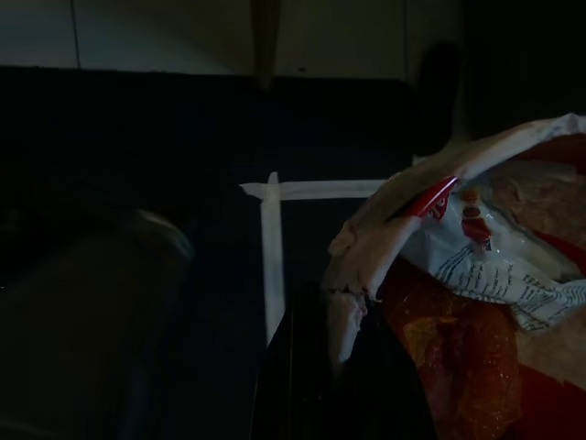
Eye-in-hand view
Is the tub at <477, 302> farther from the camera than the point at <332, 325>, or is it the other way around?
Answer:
The tub at <477, 302>
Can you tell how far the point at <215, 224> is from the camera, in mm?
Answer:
675 millimetres
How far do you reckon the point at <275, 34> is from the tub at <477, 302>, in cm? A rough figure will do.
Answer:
51 centimetres
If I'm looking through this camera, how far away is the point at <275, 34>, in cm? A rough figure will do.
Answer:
54 centimetres
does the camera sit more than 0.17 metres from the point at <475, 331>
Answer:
Nope
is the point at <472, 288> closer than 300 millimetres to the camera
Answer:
Yep
